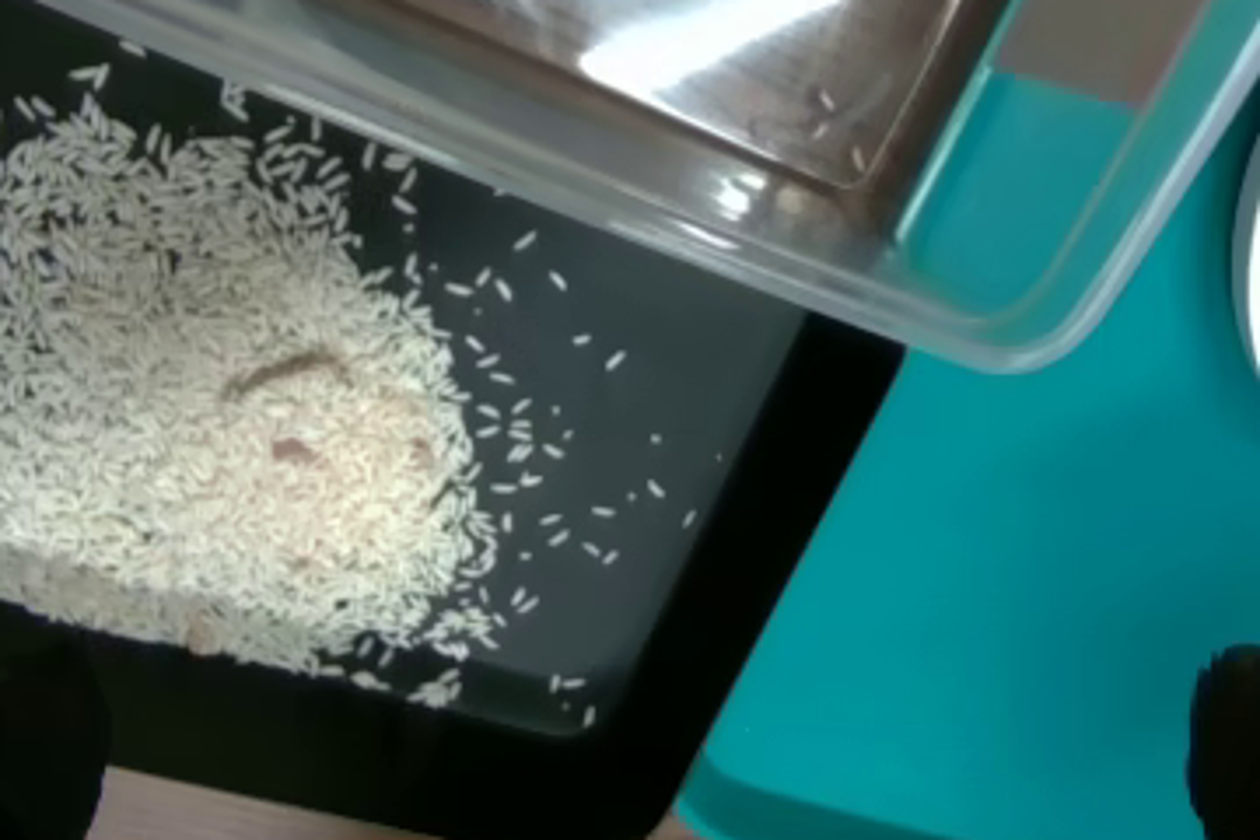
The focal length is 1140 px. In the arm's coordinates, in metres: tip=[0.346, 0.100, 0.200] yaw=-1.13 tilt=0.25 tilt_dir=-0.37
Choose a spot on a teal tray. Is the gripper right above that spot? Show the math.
Teal tray: at (1090, 530)
Spot straight below the gripper: (506, 196)
Gap right in the image ≈ 0.176 m
Gap up in the image ≈ -0.111 m
Image right, in the arm's axes = (cos(yaw), sin(yaw)) = (cos(-1.13), sin(-1.13)) = (0.427, -0.904)
Image up, in the arm's axes = (-sin(yaw), cos(yaw)) = (0.904, 0.427)
Move = gap right × image right + gap up × image up = 0.176 × (0.427, -0.904) + (-0.111) × (0.904, 0.427) = (-0.025, -0.207) m
New position = tip + move = (0.346, 0.100) + (-0.025, -0.207) = (0.321, -0.107) m
Distance to move = √((-0.025)² + (-0.207)²) = 0.209 m
Lined up (within 0.02 m)? 0.209 ≥ 0.02, so no
